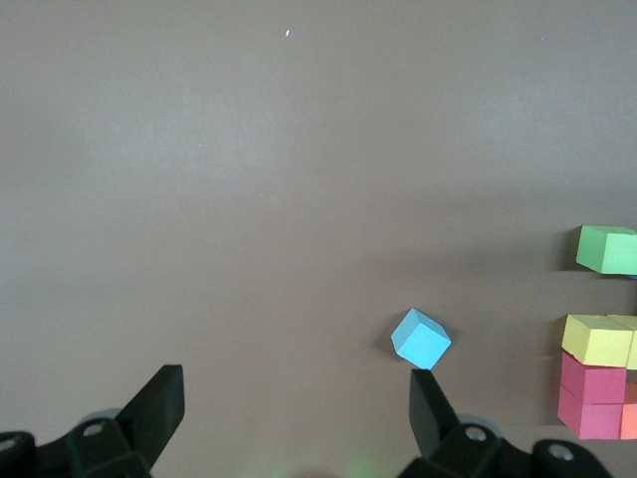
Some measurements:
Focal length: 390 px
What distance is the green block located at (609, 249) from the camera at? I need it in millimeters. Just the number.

534

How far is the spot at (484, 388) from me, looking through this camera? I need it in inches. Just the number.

25.7

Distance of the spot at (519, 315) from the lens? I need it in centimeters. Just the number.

62.6

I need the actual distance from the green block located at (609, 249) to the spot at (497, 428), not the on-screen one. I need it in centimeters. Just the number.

35.6

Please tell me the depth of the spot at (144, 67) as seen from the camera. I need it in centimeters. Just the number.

56.4

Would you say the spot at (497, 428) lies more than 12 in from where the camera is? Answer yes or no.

yes

